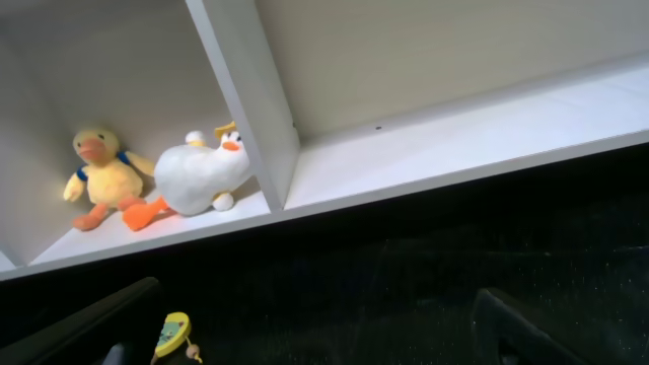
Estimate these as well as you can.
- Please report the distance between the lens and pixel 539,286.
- 27.0 cm.
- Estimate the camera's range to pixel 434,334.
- 26.1 cm.
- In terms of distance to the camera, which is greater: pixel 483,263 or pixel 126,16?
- Pixel 126,16.
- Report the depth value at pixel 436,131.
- 38.8 cm.
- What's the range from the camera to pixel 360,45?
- 43.6 cm.
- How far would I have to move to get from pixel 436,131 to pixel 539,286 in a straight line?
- 19.3 cm.
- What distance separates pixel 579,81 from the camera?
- 40.0 cm.
